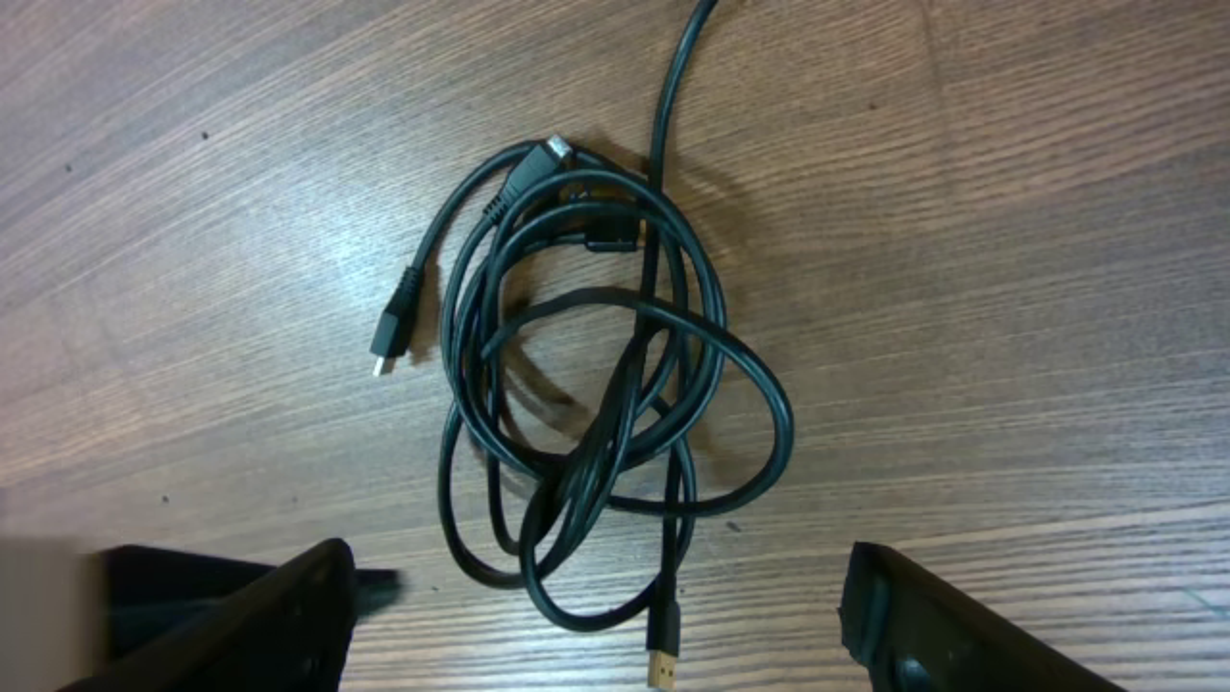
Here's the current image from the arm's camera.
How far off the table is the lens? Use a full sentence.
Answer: The lens's height over the table is 25.2 cm.
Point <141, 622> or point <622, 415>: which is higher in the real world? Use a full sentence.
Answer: Of point <141, 622> and point <622, 415>, point <141, 622> is higher.
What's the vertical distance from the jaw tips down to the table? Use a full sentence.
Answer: The fingertips are 17.0 cm off the table.
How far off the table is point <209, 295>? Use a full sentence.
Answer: Relative to the table, the height of point <209, 295> is 0.0 cm.
